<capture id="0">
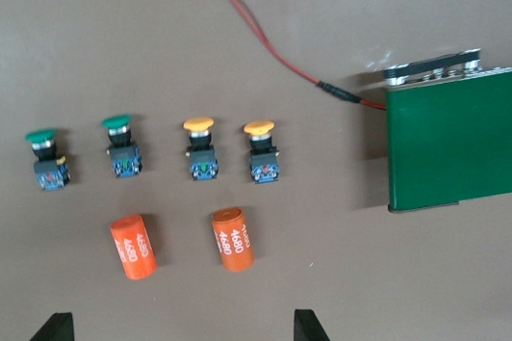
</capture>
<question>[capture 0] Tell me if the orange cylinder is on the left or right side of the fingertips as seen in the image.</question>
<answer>Left</answer>
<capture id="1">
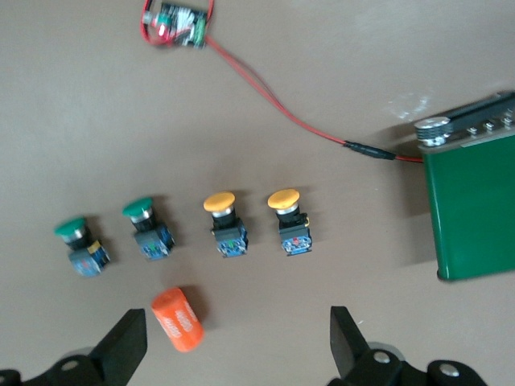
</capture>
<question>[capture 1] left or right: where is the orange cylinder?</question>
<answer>Left</answer>
